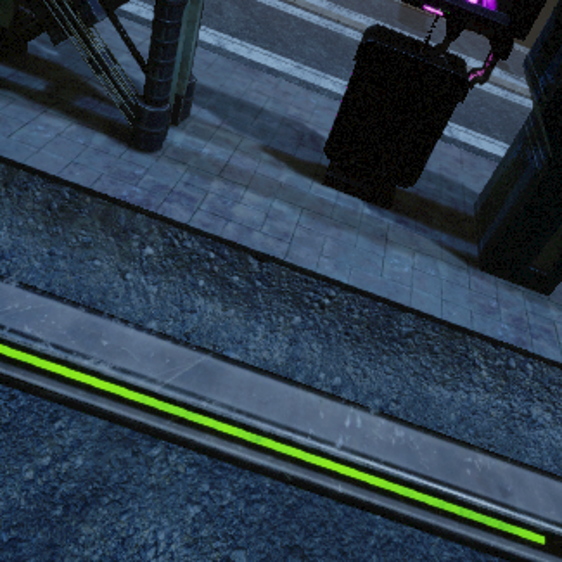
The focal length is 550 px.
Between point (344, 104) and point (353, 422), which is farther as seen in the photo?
point (344, 104)

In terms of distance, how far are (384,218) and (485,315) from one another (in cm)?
201

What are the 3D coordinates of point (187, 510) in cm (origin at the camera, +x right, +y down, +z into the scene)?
(-87, 218, 557)

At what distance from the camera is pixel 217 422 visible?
237 inches

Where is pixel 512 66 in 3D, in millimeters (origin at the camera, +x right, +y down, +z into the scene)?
(6887, -6380, 15539)

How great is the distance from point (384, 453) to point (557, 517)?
1.91 meters

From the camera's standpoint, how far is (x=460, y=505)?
5.66 meters

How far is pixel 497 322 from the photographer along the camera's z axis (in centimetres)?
706

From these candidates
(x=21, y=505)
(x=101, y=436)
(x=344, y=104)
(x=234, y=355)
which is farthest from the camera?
(x=344, y=104)

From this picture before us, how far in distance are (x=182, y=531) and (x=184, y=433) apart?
2.97 feet

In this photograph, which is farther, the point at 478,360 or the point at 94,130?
the point at 94,130

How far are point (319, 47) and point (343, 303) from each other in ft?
25.3

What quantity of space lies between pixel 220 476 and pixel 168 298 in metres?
2.18

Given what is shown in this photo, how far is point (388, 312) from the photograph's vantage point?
6895 millimetres

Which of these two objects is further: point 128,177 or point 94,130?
point 94,130

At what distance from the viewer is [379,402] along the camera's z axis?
268 inches

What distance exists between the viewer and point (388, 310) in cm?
689

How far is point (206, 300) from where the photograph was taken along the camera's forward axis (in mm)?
6904

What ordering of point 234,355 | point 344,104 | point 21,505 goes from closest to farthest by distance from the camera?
point 21,505 < point 234,355 < point 344,104

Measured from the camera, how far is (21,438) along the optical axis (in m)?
5.65

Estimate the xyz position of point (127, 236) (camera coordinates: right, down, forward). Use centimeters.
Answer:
(-186, -58, 688)

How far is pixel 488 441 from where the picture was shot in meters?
6.83

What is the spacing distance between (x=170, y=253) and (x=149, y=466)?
8.05ft
